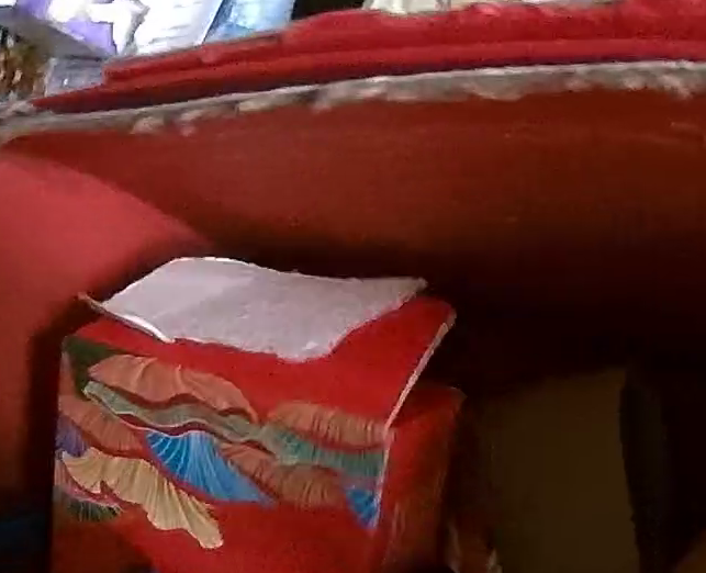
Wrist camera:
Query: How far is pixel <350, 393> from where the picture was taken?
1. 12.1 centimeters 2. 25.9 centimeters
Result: 1.
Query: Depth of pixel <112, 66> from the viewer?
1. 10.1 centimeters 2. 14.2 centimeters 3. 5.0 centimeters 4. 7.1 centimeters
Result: 2.
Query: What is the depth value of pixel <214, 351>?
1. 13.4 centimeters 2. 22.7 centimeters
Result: 1.
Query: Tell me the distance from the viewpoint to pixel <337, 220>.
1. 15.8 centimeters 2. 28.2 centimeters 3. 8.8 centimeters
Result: 1.
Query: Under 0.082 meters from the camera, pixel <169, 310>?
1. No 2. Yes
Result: 1.
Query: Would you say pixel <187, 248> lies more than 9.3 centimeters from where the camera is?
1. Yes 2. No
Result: 1.
